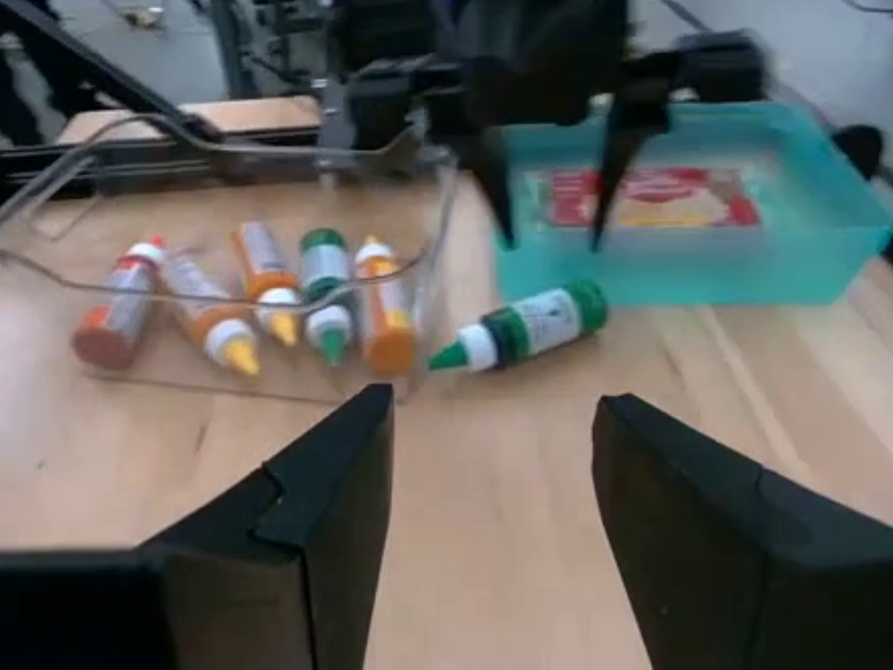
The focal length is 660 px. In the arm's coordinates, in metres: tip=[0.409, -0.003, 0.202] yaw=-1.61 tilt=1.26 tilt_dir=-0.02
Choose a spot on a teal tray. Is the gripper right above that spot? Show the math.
Teal tray: pixel (745, 244)
Where the gripper would land: below the image
Offset right in the image ~ 0.173 m
Offset up in the image ~ 0.273 m
Image right, in the arm's axes = (cos(yaw), sin(yaw)) = (cos(-1.61), sin(-1.61)) = (-0.039, -0.999)
Image up, in the arm's axes = (-sin(yaw), cos(yaw)) = (0.999, -0.039)
Move = offset right * image right + offset up * image up = 0.173 * (-0.039, -0.999) + 0.273 * (0.999, -0.039) = (0.266, -0.183) m
Target = tip + move = (0.409, -0.003) + (0.266, -0.183) = (0.675, -0.186) m
Length of the move = sqrt(0.266**2 + (-0.183)**2) = 0.323 m
Lined up (within 0.02 m)? 0.323 >= 0.02, so no
